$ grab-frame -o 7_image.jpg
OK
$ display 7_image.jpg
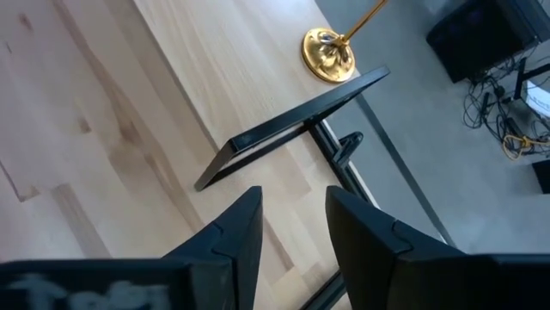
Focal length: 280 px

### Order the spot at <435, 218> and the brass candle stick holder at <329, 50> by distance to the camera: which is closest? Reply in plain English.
Looking at the spot at <435, 218> and the brass candle stick holder at <329, 50>, what sits nearer the lens is the brass candle stick holder at <329, 50>.

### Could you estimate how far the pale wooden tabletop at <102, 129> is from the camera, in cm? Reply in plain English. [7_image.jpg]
Measured from the camera, the pale wooden tabletop at <102, 129> is 33.0 centimeters away.

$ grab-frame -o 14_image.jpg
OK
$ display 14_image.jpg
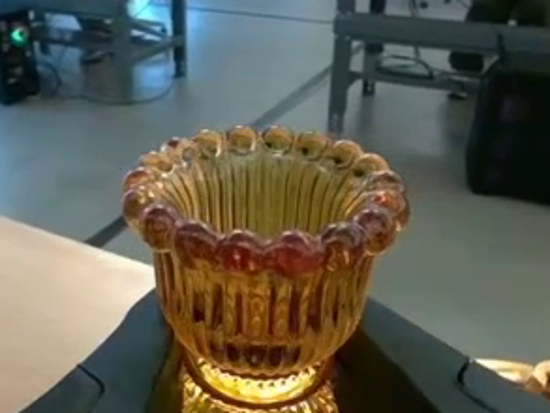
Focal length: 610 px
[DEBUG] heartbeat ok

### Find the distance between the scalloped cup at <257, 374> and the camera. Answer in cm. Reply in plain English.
Along the camera's viewing axis, the scalloped cup at <257, 374> is 8.4 centimeters out.

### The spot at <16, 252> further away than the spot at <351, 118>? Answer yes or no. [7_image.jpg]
no

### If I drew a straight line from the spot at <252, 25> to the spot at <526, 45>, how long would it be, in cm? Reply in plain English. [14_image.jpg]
A straight line from the spot at <252, 25> to the spot at <526, 45> would be 270.7 centimeters long.

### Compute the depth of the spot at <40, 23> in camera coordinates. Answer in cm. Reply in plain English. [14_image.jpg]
The spot at <40, 23> is at a depth of 331.0 centimeters.

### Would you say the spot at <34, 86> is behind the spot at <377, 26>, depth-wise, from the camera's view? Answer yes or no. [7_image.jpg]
no

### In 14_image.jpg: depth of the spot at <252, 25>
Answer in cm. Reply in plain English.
The spot at <252, 25> lies at roughly 462.6 centimeters from the camera.

